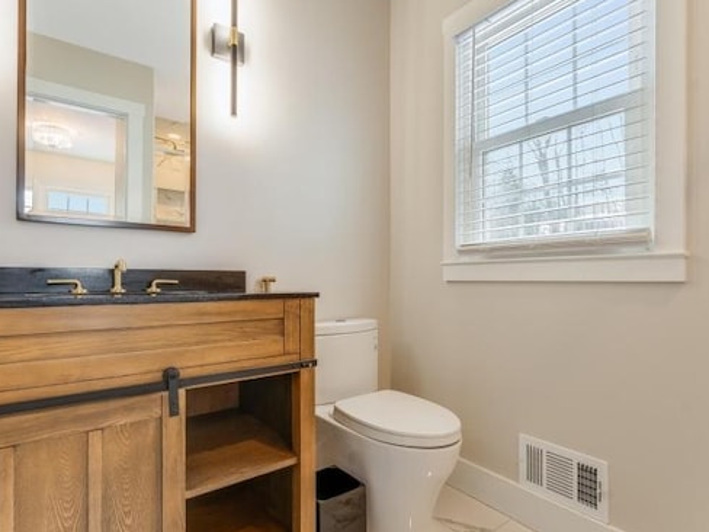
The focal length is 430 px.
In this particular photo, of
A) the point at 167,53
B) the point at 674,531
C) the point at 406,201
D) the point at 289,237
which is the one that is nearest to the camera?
the point at 674,531

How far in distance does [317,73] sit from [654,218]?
1.53 metres

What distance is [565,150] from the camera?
1.65m

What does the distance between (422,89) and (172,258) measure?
147 cm

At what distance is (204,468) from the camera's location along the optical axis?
126 cm

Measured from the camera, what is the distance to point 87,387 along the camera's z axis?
986 mm

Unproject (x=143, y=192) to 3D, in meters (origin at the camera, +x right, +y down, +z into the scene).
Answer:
(-0.77, -0.27, 1.55)

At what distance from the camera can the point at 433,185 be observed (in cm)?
214

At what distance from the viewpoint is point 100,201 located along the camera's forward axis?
1468 millimetres

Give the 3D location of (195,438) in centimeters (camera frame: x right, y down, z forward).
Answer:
(-53, 57, 144)

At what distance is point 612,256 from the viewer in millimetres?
1473

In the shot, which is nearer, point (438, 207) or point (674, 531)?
point (674, 531)

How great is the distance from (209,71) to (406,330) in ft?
5.01

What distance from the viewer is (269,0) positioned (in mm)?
1881

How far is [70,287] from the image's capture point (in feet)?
4.54

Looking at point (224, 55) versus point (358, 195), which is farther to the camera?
point (358, 195)

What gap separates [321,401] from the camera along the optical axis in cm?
184

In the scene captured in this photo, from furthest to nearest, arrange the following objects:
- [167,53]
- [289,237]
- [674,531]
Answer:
[289,237], [167,53], [674,531]

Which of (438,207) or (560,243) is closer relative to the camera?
(560,243)

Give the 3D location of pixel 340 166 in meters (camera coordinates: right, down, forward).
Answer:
(-0.07, -0.50, 2.14)

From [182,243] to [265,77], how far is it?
822mm

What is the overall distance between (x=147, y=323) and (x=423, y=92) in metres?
1.75

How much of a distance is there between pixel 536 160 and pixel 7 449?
6.17 feet
